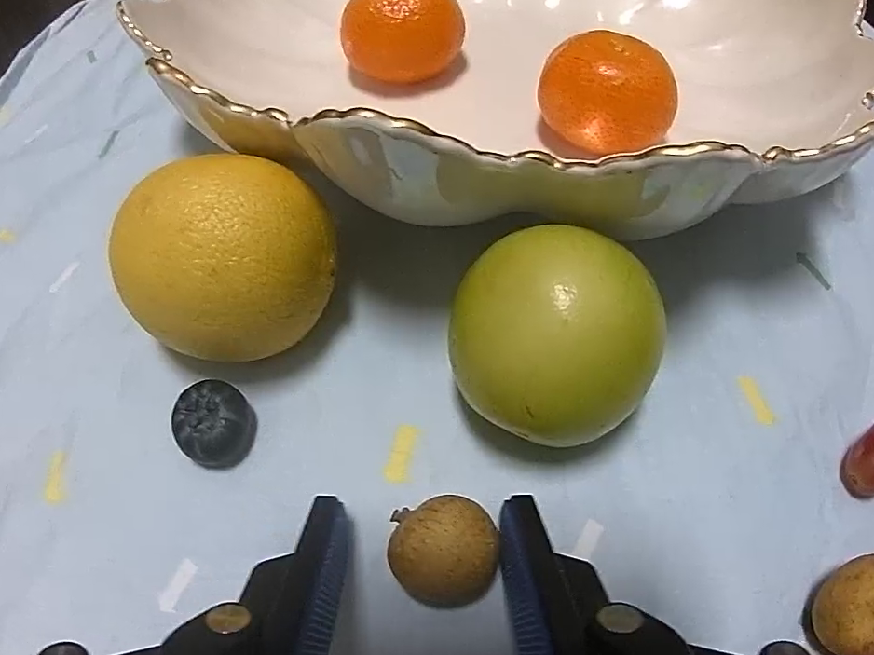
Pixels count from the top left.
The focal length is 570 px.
**If we keep only the pixel columns to the right of the green apple's center, is the blueberry's center kept?**
no

**From the camera, which is not to the left of the other, the blueberry or the green apple?**
the green apple

**If you read the image row by row starting at the top edge, which of the green apple or the blueberry comes up first?**
the green apple

**Photographed from the same distance, which would take up more pixels in the image, the blueberry or the green apple?**
the green apple

**If a camera held a short fixed distance away must tile images to capture a whole object, which of the blueberry or the green apple would need fewer tiles?**
the blueberry

